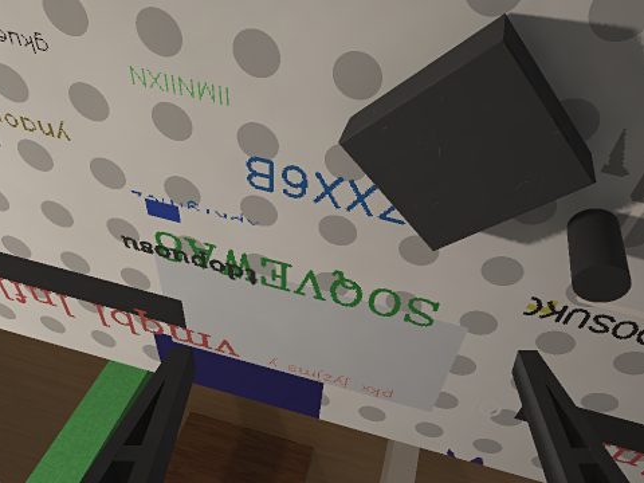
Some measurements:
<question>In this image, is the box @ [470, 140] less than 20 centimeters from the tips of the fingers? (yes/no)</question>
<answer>yes</answer>
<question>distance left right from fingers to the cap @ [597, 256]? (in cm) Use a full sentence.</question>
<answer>Centering the tool tip on the cap @ [597, 256] calls for a sideways translation of 8.6 centimeters to the right.</answer>
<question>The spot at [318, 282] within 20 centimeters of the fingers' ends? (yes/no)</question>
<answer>yes</answer>
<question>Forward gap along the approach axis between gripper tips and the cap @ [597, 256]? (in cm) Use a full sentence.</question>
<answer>Counting only the direction the gripper points, the cap @ [597, 256] is ahead of the jaw tips by 5.5 centimeters.</answer>
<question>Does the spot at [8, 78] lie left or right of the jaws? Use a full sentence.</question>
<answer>The spot at [8, 78] is positioned to the gripper's left.</answer>
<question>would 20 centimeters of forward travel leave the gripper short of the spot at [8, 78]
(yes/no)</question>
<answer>no</answer>
